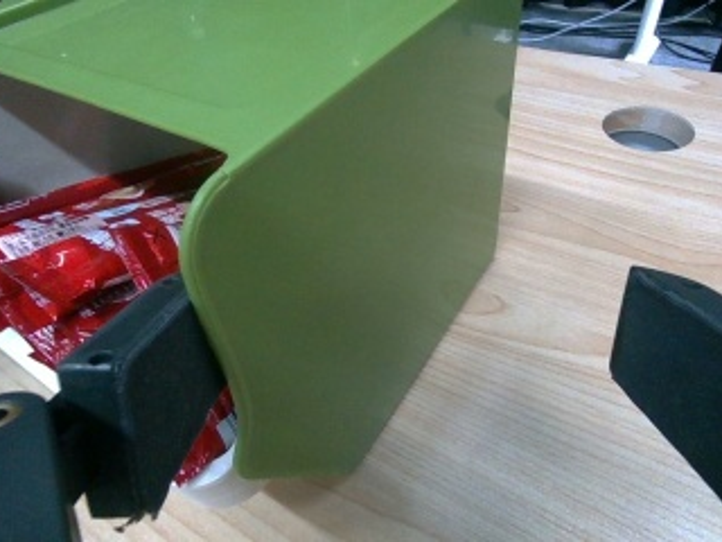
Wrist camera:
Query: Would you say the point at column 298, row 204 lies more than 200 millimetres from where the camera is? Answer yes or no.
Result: no
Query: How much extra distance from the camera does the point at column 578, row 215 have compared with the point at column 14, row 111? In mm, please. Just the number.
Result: 82
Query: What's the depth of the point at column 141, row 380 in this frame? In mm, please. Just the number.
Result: 64
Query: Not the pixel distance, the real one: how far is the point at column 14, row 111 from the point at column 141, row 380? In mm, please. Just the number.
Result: 145
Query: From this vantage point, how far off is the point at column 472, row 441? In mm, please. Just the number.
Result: 173
